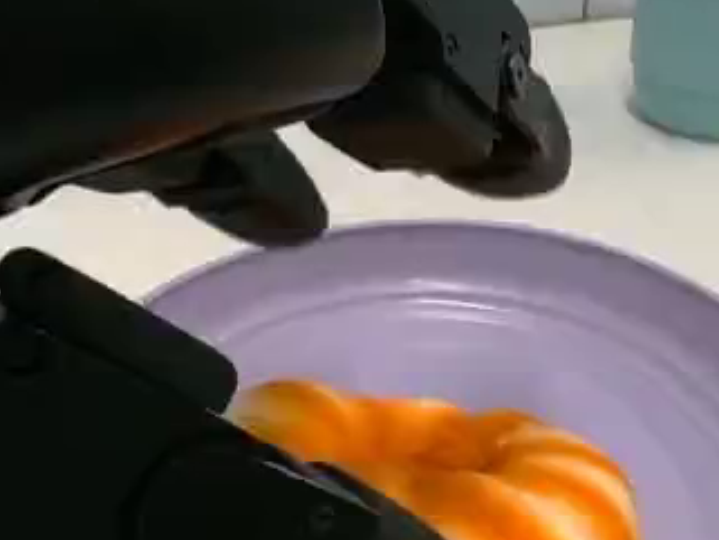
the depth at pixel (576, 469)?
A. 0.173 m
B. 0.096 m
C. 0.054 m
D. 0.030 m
A
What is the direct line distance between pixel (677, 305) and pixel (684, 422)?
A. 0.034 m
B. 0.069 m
A
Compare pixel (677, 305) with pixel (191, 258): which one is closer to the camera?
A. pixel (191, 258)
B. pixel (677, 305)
B
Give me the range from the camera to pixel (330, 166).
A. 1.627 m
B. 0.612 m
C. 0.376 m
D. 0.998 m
C
